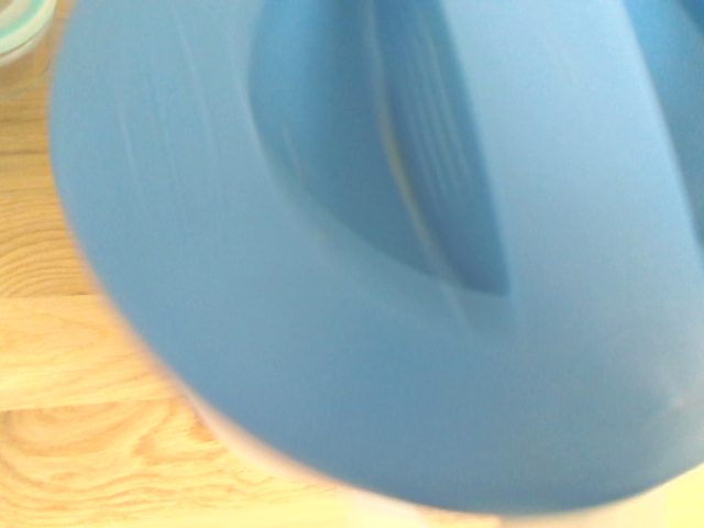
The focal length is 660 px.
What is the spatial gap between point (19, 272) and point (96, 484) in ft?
0.349

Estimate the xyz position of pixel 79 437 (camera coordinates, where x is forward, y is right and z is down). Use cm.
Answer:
(30.4, -12.3, 7.8)

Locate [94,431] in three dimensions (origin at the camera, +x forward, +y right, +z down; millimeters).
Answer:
(306, -117, 76)

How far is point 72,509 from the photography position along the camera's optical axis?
294 mm

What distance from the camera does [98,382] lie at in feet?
1.025

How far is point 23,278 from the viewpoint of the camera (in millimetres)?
320

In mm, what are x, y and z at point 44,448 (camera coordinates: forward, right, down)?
(300, -137, 81)

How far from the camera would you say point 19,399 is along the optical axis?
303 mm

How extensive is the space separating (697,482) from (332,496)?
0.648 ft

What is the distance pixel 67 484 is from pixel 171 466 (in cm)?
4.4

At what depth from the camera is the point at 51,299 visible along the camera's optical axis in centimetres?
31.9

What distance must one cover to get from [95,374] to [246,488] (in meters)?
0.089

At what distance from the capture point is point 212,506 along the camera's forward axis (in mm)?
307

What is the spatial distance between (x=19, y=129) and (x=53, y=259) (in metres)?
0.072

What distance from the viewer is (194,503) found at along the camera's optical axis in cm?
30.5

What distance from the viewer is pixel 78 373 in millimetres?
312

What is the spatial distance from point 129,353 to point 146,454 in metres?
0.048

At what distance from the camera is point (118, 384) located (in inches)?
12.35
